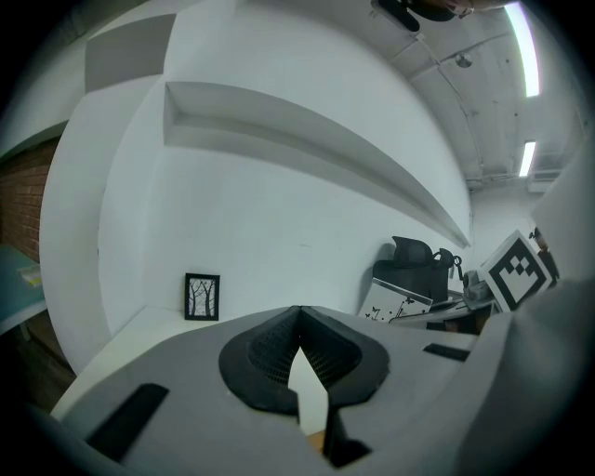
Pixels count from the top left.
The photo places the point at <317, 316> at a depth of 3.5 inches.
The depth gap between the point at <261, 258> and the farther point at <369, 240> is 8.1 inches.
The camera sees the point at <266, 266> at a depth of 19.0 inches.
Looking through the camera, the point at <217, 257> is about 16.5 inches away.
